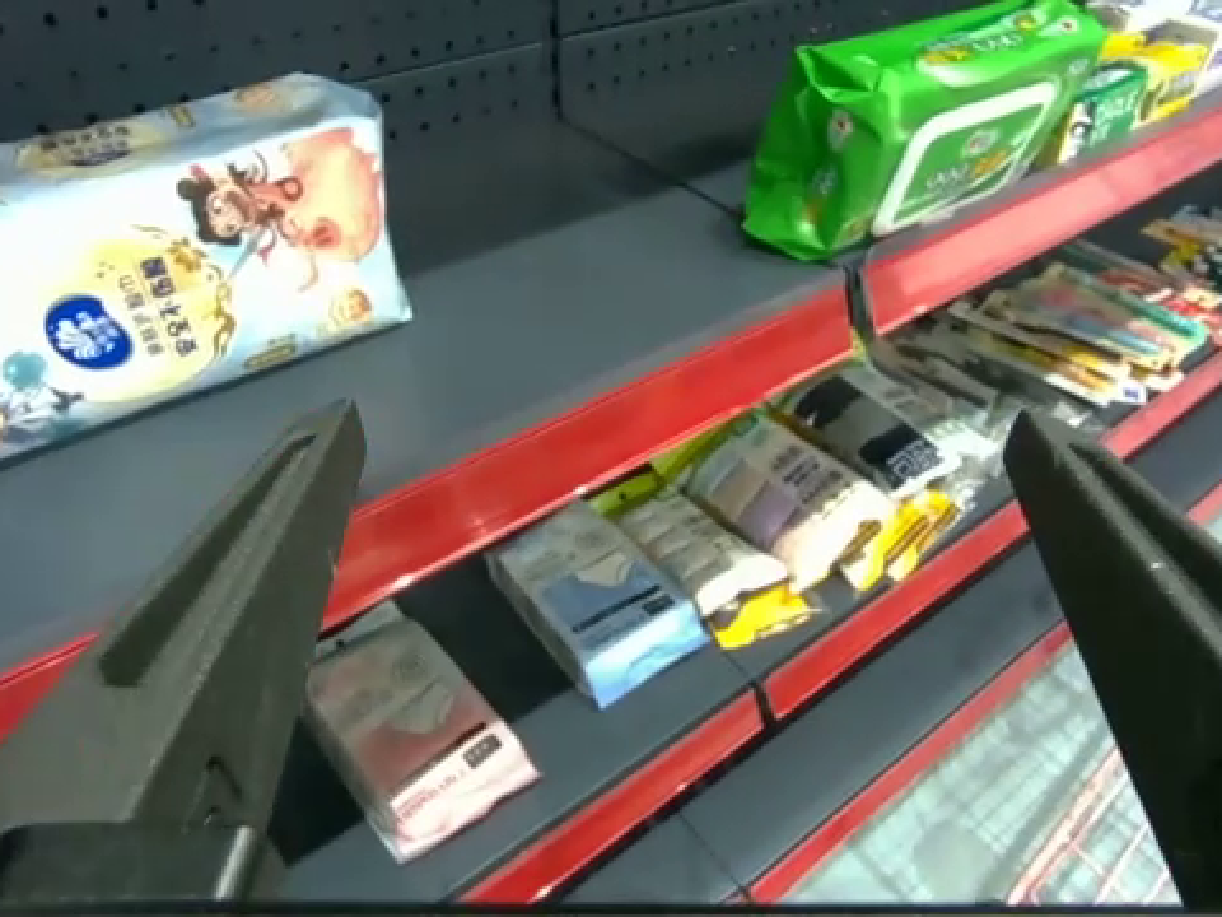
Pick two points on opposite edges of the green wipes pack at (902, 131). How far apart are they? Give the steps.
Real size ~ 20.1 cm
Opposite edges: (753, 167), (1080, 90)
Size in pixels = sqrt((1080 - 753)**2 + (167 - 90)**2) = 336 px
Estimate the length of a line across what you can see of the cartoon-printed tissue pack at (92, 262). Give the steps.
Real size ~ 12.2 cm
Opposite edges: (68, 131), (121, 419)
Size in pixels = sqrt((121 - 68)**2 + (419 - 131)**2) = 293 px
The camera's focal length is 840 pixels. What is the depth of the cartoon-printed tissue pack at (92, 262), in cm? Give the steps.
Depth = focal length * real size / size in pixels = 840 * 12.2 / 293 = 35.0 cm
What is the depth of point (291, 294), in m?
0.383
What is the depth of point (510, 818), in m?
0.662
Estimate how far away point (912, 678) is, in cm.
116.4
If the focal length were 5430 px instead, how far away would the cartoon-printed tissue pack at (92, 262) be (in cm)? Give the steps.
Depth = focal length * real size / size in pixels = 5430 * 12.2 / 293 = 226.1 cm
